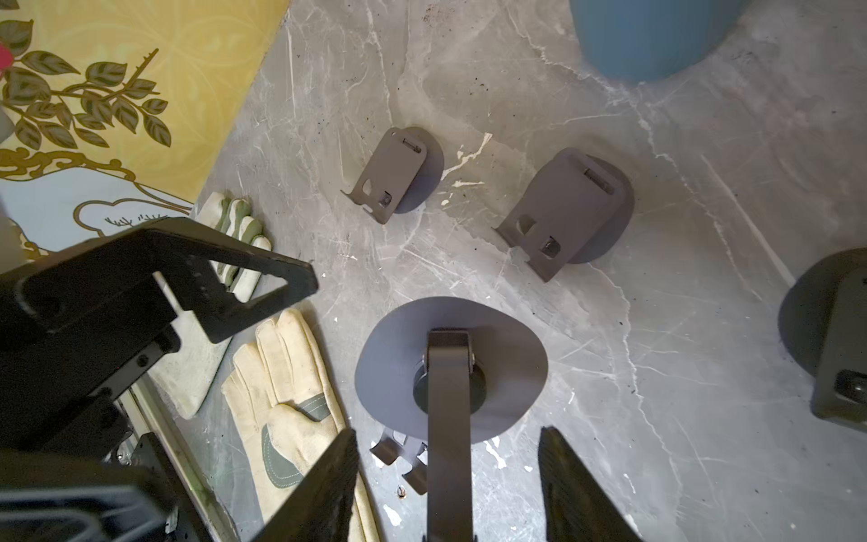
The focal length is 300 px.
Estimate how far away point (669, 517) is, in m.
0.20
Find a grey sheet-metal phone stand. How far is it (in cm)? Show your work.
Location: (567, 221)
Edge pixels: (534, 177), (607, 250)
Apparent size = sqrt((607 - 534)^2 + (250 - 177)^2) = 103 px
Real size: about 7.7 cm
Distance from the camera = focal length * real size / apparent size = 300 * 7.7 / 103 = 22.4 cm
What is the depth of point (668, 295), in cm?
21.6
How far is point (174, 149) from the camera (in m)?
0.46
